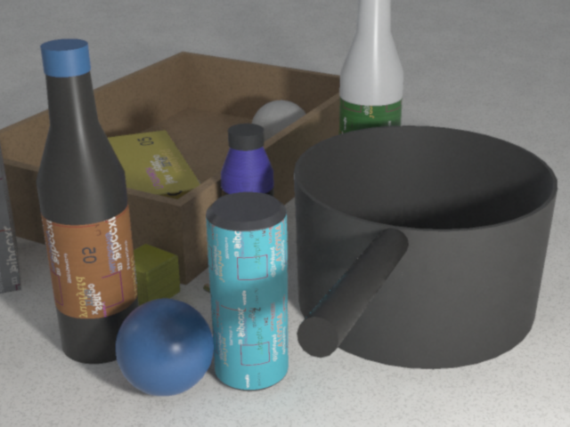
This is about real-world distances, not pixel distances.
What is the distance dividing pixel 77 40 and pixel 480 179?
36.2 centimetres

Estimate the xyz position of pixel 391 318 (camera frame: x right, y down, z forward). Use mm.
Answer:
(76, 75, 605)

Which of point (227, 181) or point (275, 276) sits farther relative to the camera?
point (227, 181)

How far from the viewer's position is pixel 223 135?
103.4 cm

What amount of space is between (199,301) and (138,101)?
39.8 cm

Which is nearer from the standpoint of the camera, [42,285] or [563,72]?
[42,285]

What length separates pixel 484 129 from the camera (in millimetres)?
1054

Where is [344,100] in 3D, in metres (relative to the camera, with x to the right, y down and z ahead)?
(0.056, -0.107, 0.807)

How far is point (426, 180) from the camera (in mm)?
761

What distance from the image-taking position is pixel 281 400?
23.24 inches

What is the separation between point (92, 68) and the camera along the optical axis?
129.9 cm

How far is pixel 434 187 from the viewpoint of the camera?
0.76 m

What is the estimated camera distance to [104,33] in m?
1.48

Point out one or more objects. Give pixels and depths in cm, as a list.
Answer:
- block (156,274): 68.7 cm
- can (248,289): 55.7 cm
- pot (437,271): 58.0 cm

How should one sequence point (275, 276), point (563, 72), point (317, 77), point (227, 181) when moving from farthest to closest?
point (563, 72) > point (317, 77) > point (227, 181) > point (275, 276)

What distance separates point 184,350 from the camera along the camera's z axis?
0.56m

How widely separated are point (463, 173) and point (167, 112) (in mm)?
469

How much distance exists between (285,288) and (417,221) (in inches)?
9.38
